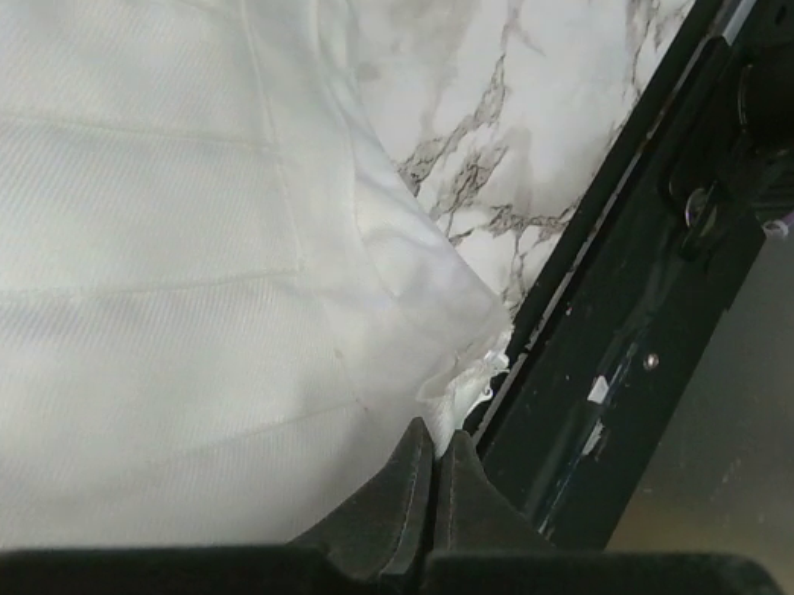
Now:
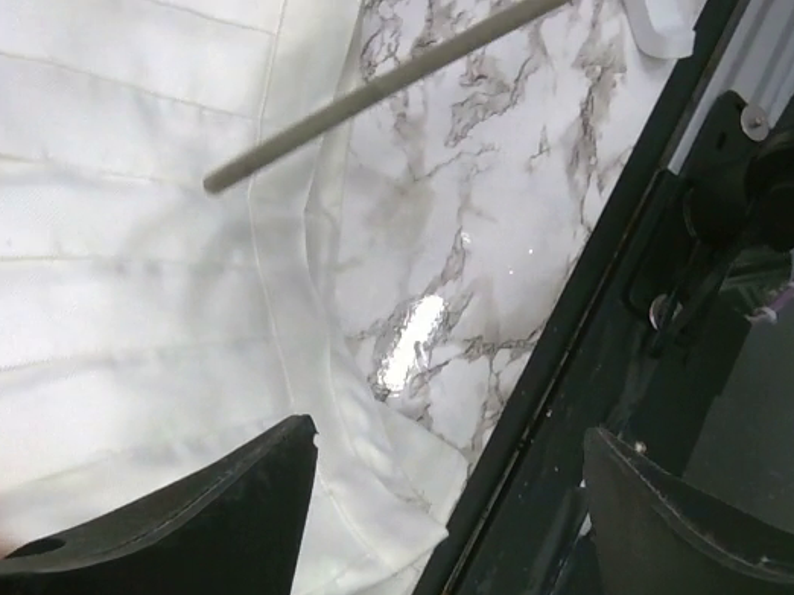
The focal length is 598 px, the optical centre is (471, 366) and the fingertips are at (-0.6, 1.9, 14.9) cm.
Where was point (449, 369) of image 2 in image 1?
[470, 241]
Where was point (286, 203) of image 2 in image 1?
out of view
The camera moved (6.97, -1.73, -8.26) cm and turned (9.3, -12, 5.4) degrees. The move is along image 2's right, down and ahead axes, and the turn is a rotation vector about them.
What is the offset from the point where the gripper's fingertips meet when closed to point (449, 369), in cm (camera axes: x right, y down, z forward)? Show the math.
In image 1: (470, 241)
Lens distortion: small
Corrected for the turn = (470, 241) rotated by (-9.3, 12, -5.4) degrees = (589, 333)
Disparity in x = 589 - 449 = 140 px
Pixels from centre = 589 - 471 = 118 px
Depth = (focal length * move right - pixels from centre * move ahead) / disparity = (598 * 6.97 - 118 * (-8.26)) / 140 = (4168.06 - (-974.68)) / 140 = 5142.74 / 140 = 36.7 cm
Right of the camera = (x - centre x) * depth / focal length = (449 - 471) * 36.7 / 598 = -1.4 cm
Down from the camera = (y - centre y) * depth / focal length = (369 - 366) * 36.7 / 598 = 0.2 cm
Offset = (right, down, depth) - fingertips = (-1.4, 0.2, 36.7) - (-0.6, 1.9, 14.9) = (-0.8, -1.7, 21.8) cm
Would the fingertips close on that exact spot? no
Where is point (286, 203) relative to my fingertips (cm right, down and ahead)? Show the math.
In image 1: out of view, so can't triangulate
Estimated depth ~ 28.4 cm
Right of the camera = (x - centre x) * depth / focal length = (286 - 471) * 28.4 / 598 = -8.8 cm
Down from the camera = (y - centre y) * depth / focal length = (203 - 366) * 28.4 / 598 = -7.7 cm
Offset = (right, down, depth) - fingertips = (-8.8, -7.7, 28.4) - (-0.6, 1.9, 14.9) = (-8.2, -9.6, 13.5) cm
Would the fingertips close on that exact spot? no
